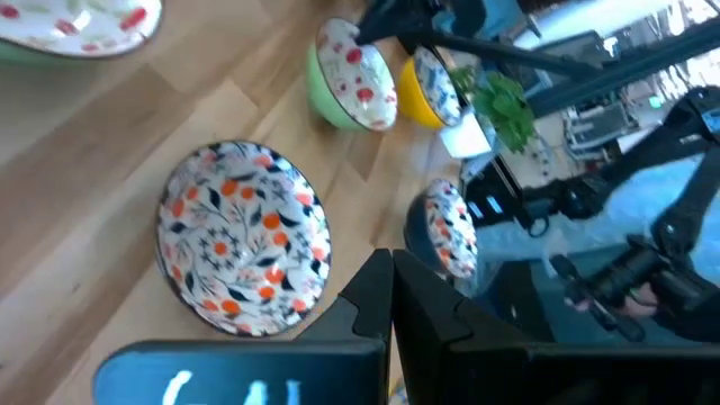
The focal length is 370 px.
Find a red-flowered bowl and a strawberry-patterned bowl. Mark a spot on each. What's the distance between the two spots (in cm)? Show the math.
Red-flowered bowl: at (439, 223), depth ≈ 48.3 cm
Strawberry-patterned bowl: at (65, 28), depth ≈ 21.2 cm
Difference in the image plane ≈ 30.4 cm
Depth difference = 48.3 − 21.2 = 27.1 cm
Distance = √(difference in the image plane² + depth difference²) = √(30.4² + 27.1²) = 40.7 cm
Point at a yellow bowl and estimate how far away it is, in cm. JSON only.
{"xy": [423, 101], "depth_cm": 47.8}
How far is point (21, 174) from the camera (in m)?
0.187
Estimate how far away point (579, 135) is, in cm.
478.8
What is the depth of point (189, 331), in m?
0.229
